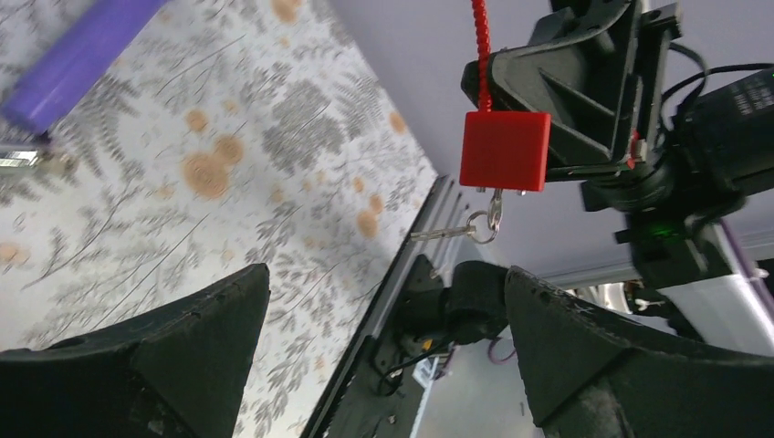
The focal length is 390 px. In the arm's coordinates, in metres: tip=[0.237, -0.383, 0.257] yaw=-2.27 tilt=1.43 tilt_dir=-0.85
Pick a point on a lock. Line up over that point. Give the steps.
Lock: at (504, 151)
Spot straight below the gripper: (139, 347)
Error right in the image ≈ 0.017 m
Error up in the image ≈ 0.045 m
Image right, in the arm's axes = (cos(yaw), sin(yaw)) = (cos(-2.27), sin(-2.27)) = (-0.644, -0.765)
Image up, in the arm's axes = (-sin(yaw), cos(yaw)) = (0.765, -0.644)
Move = error right · image right + error up · image up = 0.017 · (-0.644, -0.765) + 0.045 · (0.765, -0.644) = (0.023, -0.042) m
New position = tip + move = (0.237, -0.383) + (0.023, -0.042) = (0.260, -0.425) m
Distance to move = √(0.023² + (-0.042)²) = 0.048 m
Lined up already (within 0.02 m)? 0.048 ≥ 0.02, so no
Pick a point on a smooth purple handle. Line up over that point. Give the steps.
Smooth purple handle: at (82, 55)
Spot straight below the gripper: (139, 347)
Error right in the image ≈ -0.106 m
Error up in the image ≈ 0.189 m
Image right, in the arm's axes = (cos(yaw), sin(yaw)) = (cos(-2.27), sin(-2.27)) = (-0.644, -0.765)
Image up, in the arm's axes = (-sin(yaw), cos(yaw)) = (0.765, -0.644)
Move = error right · image right + error up · image up = -0.106 · (-0.644, -0.765) + 0.189 · (0.765, -0.644) = (0.213, -0.041) m
New position = tip + move = (0.237, -0.383) + (0.213, -0.041) = (0.450, -0.424) m
Distance to move = √(0.213² + (-0.041)²) = 0.217 m
Lined up already (within 0.02 m)? 0.217 ≥ 0.02, so no
